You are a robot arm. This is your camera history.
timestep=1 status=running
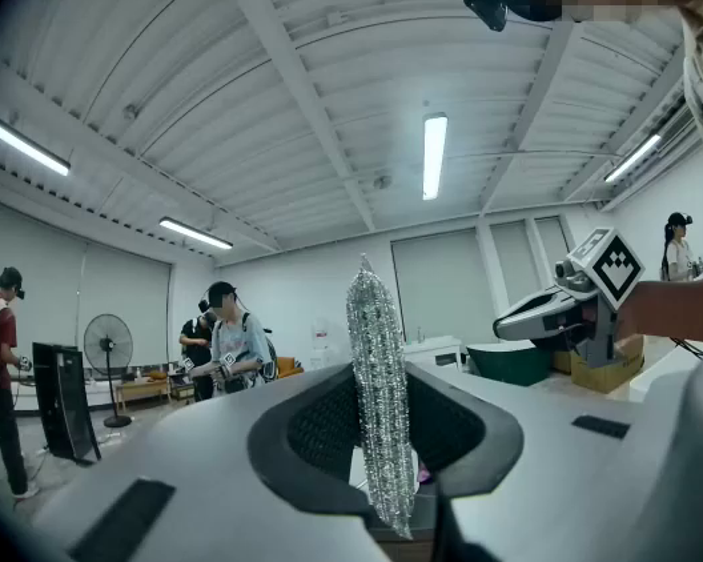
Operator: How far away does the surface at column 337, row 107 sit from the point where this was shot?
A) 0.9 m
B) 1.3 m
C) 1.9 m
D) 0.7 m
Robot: B
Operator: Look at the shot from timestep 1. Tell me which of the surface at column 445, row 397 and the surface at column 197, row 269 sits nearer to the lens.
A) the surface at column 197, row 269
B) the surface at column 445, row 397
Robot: B
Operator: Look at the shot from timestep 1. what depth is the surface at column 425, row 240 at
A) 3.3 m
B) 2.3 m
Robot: A
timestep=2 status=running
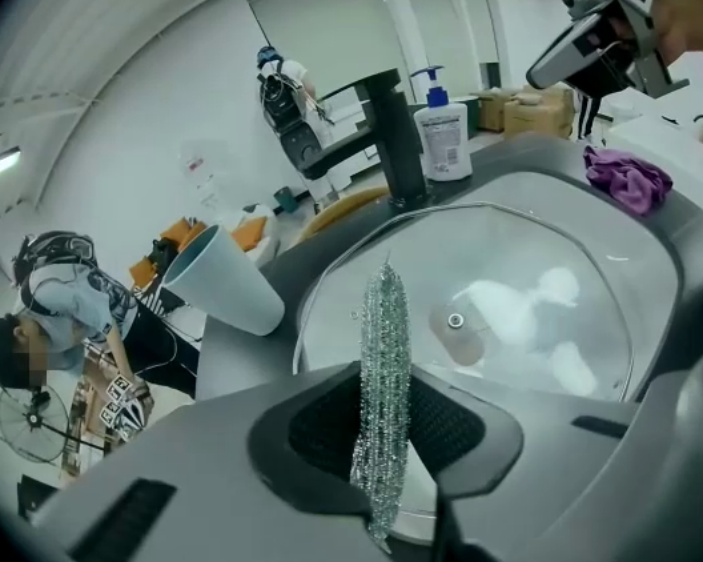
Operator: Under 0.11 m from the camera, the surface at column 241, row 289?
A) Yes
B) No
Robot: B
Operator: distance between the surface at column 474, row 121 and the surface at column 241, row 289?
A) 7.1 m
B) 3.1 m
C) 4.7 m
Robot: B
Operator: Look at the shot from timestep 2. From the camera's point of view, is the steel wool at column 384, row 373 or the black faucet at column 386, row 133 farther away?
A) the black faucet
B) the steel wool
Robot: A
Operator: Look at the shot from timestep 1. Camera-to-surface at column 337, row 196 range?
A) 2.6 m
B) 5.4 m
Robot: A
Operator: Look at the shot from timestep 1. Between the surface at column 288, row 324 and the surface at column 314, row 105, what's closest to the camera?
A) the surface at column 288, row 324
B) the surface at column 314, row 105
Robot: B
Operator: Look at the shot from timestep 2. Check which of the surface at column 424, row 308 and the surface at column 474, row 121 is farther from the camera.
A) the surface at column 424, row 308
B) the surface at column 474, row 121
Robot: B
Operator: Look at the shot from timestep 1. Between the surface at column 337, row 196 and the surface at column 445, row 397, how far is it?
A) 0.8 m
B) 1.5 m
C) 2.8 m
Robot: C
